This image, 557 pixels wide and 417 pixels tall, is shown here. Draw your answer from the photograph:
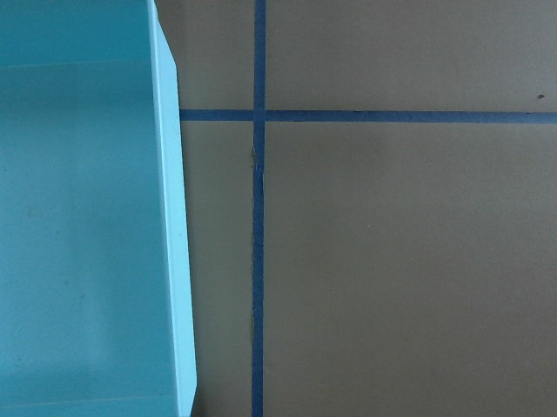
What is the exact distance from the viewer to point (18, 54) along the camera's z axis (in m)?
0.343

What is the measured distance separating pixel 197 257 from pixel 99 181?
0.112 metres

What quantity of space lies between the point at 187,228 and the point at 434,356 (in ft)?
0.847

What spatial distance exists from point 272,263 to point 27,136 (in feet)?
0.817

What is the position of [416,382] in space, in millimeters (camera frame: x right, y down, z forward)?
(127, 163, 373)

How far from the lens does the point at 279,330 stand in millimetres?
370

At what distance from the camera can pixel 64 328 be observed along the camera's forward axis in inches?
14.23

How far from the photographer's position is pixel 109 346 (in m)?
0.363

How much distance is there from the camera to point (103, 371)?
36.2 cm

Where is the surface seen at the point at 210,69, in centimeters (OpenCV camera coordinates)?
(-6.3, -12.7, 36.8)

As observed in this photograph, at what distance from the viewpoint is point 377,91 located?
373 millimetres

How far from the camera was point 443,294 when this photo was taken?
37.4cm

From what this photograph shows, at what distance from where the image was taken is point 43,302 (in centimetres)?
36.1

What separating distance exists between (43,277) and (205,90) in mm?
223

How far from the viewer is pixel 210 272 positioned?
36.8 centimetres

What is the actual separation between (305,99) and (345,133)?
0.048 m

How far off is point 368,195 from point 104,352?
0.918ft

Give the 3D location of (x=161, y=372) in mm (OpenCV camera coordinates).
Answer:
(-107, 150, 364)
